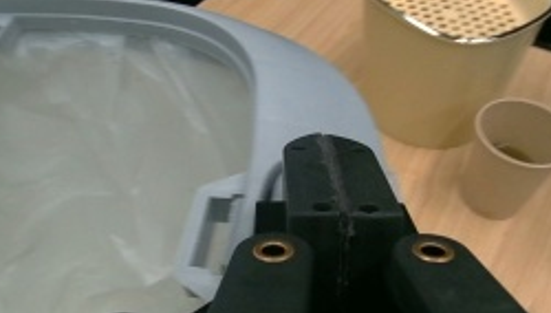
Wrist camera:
[INFO] the spot at pixel (192, 80) depth estimate (meters): 0.185
[INFO] the spot at pixel (538, 100)–the white plastic liner at (45, 201) distance (meters): 0.482
[INFO] depth order the spot at pixel (419, 157) vs the white plastic liner at (45, 201) - farther: spot at pixel (419, 157)
[INFO] which nearer the spot at pixel (492, 122) vs the spot at pixel (538, 100): spot at pixel (492, 122)
